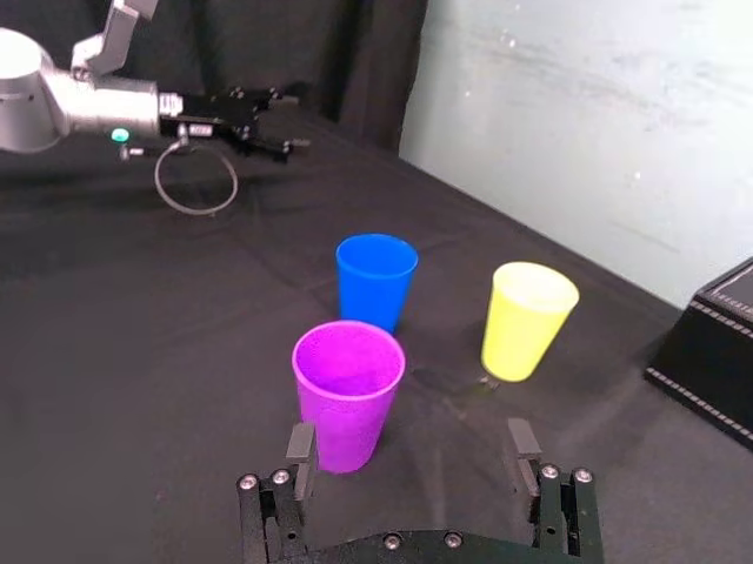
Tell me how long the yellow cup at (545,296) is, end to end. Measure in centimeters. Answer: about 9.7 cm
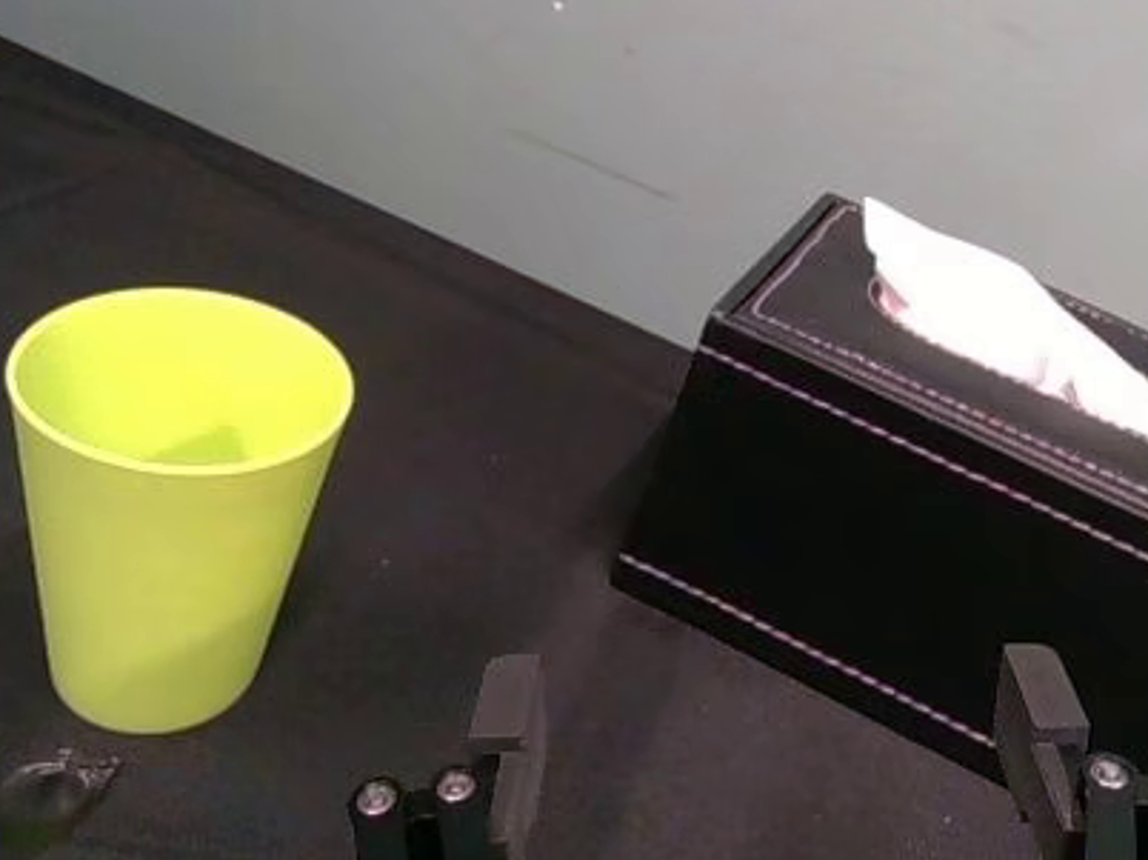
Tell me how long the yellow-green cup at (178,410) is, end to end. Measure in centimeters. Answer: about 9.4 cm
